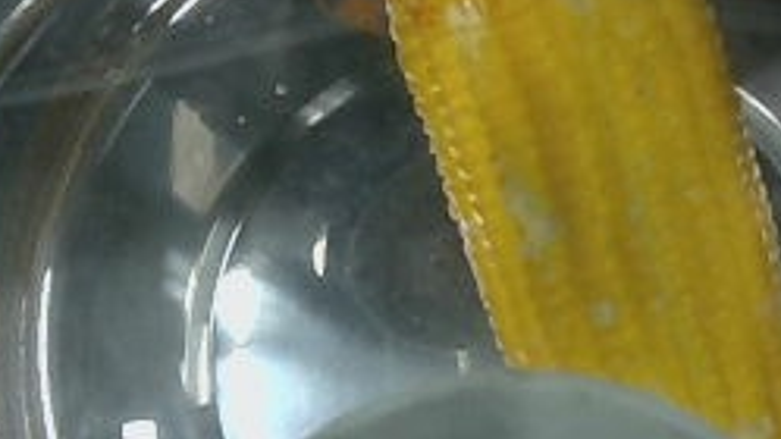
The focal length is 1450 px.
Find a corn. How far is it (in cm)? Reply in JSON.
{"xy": [553, 36], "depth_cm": 22.4}
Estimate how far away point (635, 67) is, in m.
0.23
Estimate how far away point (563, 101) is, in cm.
22.7
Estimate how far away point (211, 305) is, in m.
0.28
